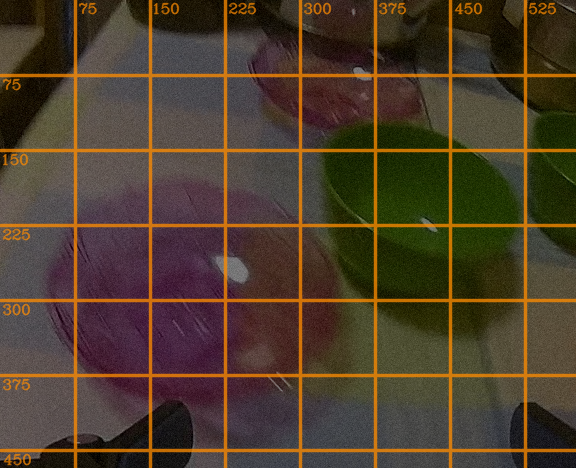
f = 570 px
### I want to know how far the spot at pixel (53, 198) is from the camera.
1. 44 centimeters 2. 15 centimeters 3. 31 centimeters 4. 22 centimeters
1. 44 centimeters

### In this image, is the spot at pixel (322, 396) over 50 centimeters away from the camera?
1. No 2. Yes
1. No

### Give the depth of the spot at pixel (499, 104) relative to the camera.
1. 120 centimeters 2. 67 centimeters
2. 67 centimeters

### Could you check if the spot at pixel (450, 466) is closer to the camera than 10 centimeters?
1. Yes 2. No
2. No

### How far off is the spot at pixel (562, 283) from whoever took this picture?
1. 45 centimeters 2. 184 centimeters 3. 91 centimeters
1. 45 centimeters

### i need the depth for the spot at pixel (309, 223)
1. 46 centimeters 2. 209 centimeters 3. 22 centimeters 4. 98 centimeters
1. 46 centimeters

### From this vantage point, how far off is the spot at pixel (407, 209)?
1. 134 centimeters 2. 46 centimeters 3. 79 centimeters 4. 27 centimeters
2. 46 centimeters

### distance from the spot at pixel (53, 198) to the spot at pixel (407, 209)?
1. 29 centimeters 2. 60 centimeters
1. 29 centimeters

